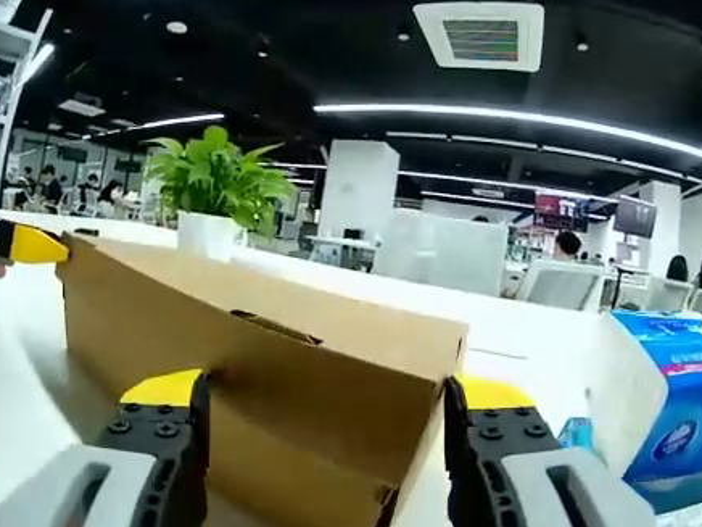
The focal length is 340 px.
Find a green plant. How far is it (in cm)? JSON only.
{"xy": [208, 178], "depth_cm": 71.6}
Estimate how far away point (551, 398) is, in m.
0.265
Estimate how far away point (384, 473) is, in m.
0.096
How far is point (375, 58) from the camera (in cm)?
306.1
